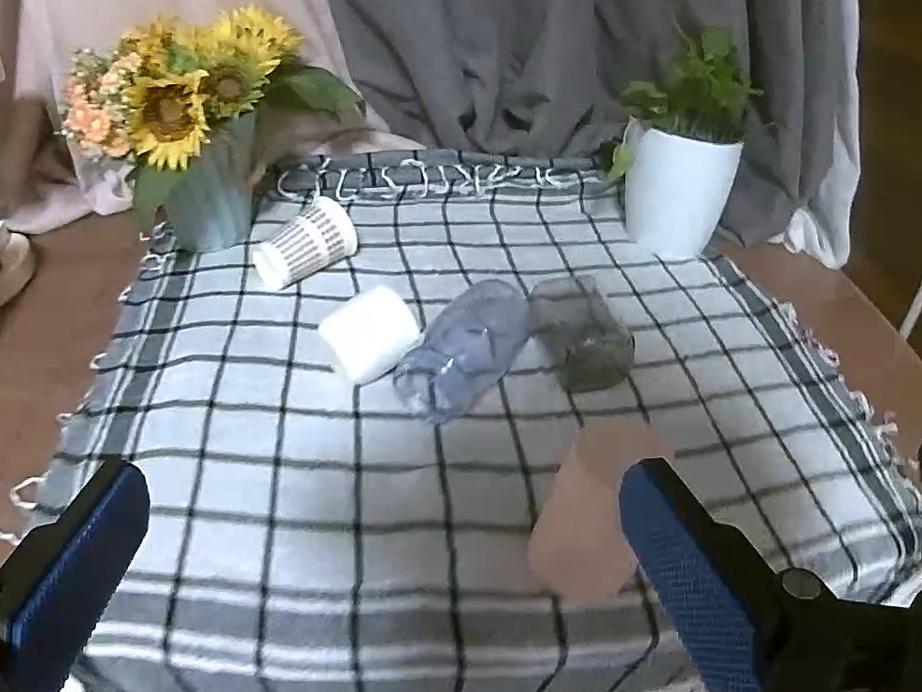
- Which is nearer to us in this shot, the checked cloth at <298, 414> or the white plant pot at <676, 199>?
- The checked cloth
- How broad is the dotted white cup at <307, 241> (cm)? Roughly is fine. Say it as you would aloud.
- Six centimetres
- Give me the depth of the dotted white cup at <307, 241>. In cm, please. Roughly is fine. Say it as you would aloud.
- Fifty-seven centimetres
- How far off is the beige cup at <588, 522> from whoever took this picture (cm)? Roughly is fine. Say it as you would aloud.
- Twenty-seven centimetres
